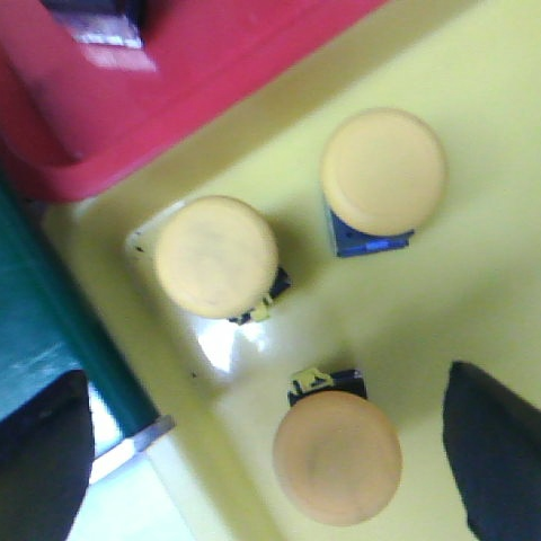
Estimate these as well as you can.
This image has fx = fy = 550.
On which side should I place a label so it stays clear of the yellow button seen at (383, 162), left or right?
[a] left
[b] right
-> a
Is the strip of image to the left of the yellow tray seen at (511, 284) narrower than the strip to its right?
[a] no
[b] yes
-> a
